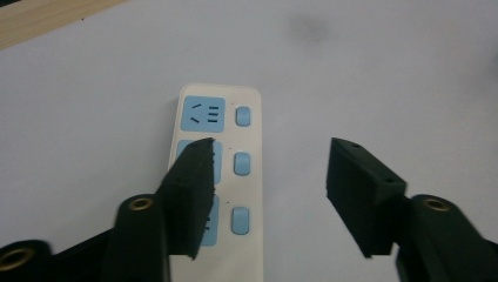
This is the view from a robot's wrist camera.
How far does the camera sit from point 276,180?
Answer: 22.3cm.
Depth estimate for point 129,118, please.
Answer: 23.5cm.
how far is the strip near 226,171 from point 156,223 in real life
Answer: 13.2cm.
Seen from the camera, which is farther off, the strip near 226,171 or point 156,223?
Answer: The strip near 226,171.
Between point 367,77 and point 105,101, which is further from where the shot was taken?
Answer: Point 367,77.
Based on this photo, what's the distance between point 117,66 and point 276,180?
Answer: 19.8cm.
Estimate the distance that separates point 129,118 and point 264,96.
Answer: 13.2cm.
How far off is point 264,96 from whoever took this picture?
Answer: 26.1cm.
